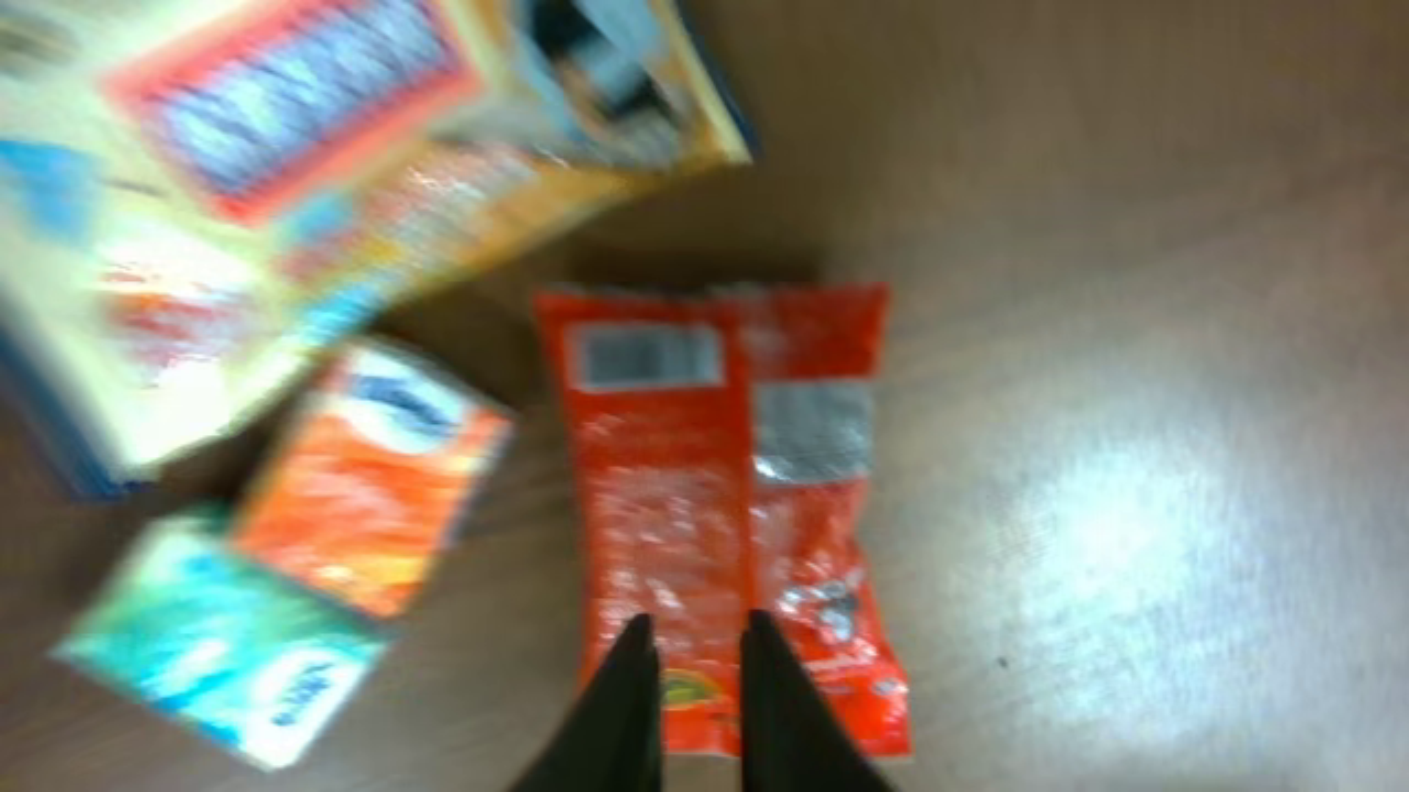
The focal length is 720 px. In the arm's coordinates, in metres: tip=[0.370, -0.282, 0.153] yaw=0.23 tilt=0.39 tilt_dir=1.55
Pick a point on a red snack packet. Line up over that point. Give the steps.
Red snack packet: at (716, 386)
Where the gripper would land: (661, 475)
Offset right in the image ≈ 0.016 m
Offset up in the image ≈ 0.028 m
Image right, in the arm's axes = (cos(yaw), sin(yaw)) = (cos(0.23), sin(0.23)) = (0.974, 0.228)
Image up, in the arm's axes = (-sin(yaw), cos(yaw)) = (-0.228, 0.974)
Move = offset right × image right + offset up × image up = 0.016 × (0.974, 0.228) + 0.028 × (-0.228, 0.974) = (0.009, 0.031) m
Goal = tip + move = (0.370, -0.282) + (0.009, 0.031) = (0.379, -0.251) m
Length of the move = √(0.009² + 0.031²) = 0.032 m
Lined up already (within 0.02 m)? 0.032 ≥ 0.02, so no
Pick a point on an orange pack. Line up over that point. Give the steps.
Orange pack: at (388, 452)
Where the gripper would land: (661, 475)
Offset right in the image ≈ -0.082 m
Offset up in the image ≈ 0.007 m
Image right, in the arm's axes = (cos(yaw), sin(yaw)) = (cos(0.23), sin(0.23)) = (0.974, 0.228)
Image up, in the arm's axes = (-sin(yaw), cos(yaw)) = (-0.228, 0.974)
Move = offset right × image right + offset up × image up = -0.082 × (0.974, 0.228) + 0.007 × (-0.228, 0.974) = (-0.081, -0.012) m
Goal = tip + move = (0.370, -0.282) + (-0.081, -0.012) = (0.289, -0.294) m
Length of the move = √((-0.081)² + (-0.012)²) = 0.082 m
Lined up already (within 0.02 m)? 0.082 ≥ 0.02, so no
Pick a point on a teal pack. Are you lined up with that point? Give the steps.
Teal pack: at (243, 656)
Where the gripper would land: (661, 475)
Offset right in the image ≈ -0.126 m
Offset up in the image ≈ -0.056 m
Image right, in the arm's axes = (cos(yaw), sin(yaw)) = (cos(0.23), sin(0.23)) = (0.974, 0.228)
Image up, in the arm's axes = (-sin(yaw), cos(yaw)) = (-0.228, 0.974)
Move = offset right × image right + offset up × image up = -0.126 × (0.974, 0.228) + (-0.056) × (-0.228, 0.974) = (-0.110, -0.083) m
Goal = tip + move = (0.370, -0.282) + (-0.110, -0.083) = (0.260, -0.365) m
Length of the move = √((-0.110)² + (-0.083)²) = 0.138 m
Lined up (within 0.02 m)? 0.138 ≥ 0.02, so no
